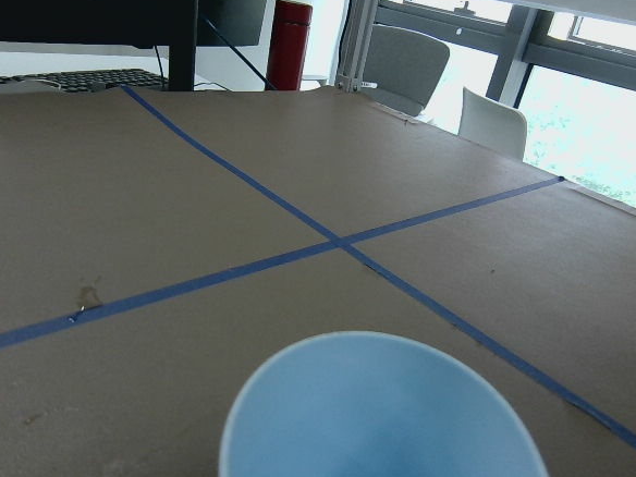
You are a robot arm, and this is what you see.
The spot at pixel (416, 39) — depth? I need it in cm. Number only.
194.8
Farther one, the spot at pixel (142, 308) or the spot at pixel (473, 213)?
spot at pixel (473, 213)
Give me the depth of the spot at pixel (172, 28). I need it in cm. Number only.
71.6
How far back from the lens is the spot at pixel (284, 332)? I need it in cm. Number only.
27.6
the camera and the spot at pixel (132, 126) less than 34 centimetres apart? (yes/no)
no
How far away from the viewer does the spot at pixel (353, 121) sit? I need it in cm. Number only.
71.8
